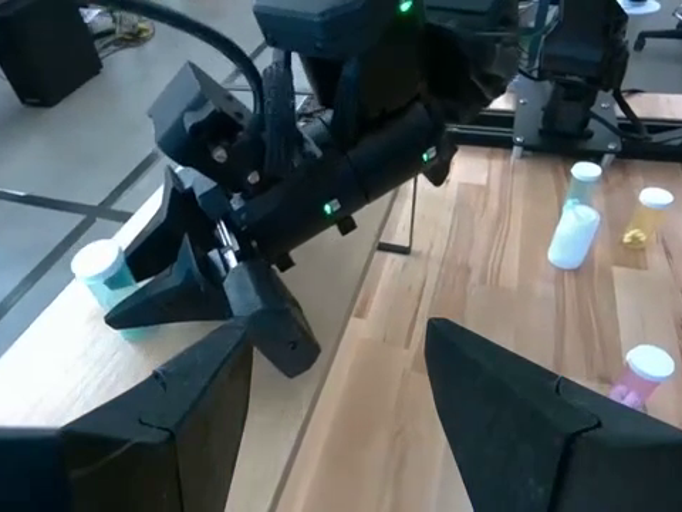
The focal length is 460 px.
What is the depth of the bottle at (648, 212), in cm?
47.4
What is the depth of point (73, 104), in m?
2.99
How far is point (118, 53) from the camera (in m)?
3.56
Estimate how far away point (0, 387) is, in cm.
26.9
